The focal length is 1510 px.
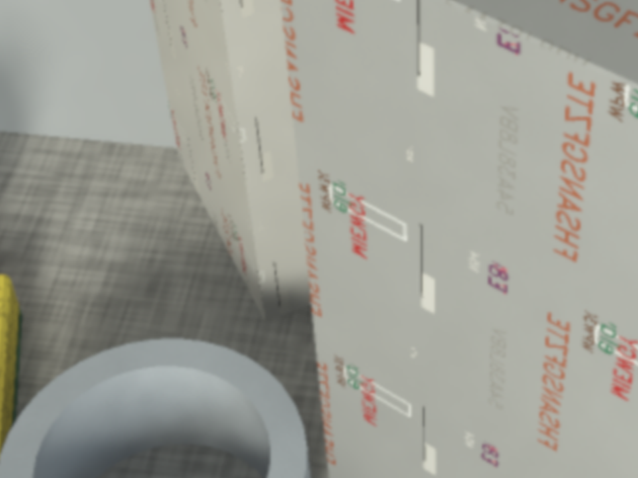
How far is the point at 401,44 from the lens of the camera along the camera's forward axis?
1.111 ft

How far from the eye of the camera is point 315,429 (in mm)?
557

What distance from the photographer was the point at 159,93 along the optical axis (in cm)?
67.8

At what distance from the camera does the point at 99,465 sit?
54.7 centimetres

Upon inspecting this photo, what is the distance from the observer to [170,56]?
0.584 m

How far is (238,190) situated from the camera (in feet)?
1.800
